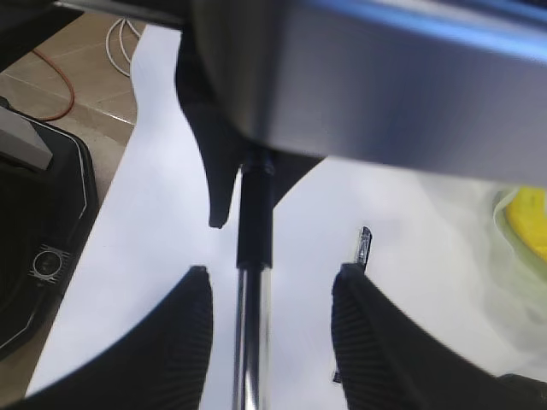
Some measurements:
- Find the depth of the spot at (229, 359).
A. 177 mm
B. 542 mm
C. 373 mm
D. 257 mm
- C
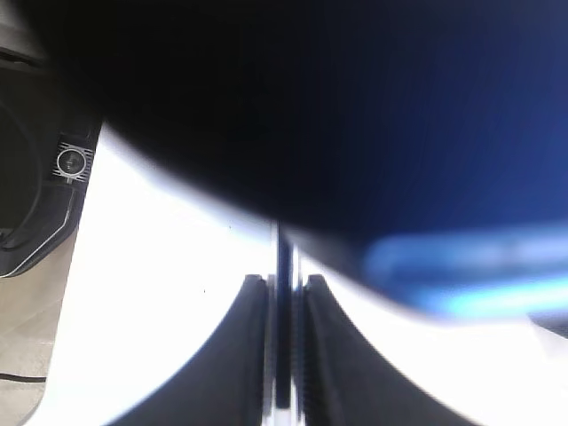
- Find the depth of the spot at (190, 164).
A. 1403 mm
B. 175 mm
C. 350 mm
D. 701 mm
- C
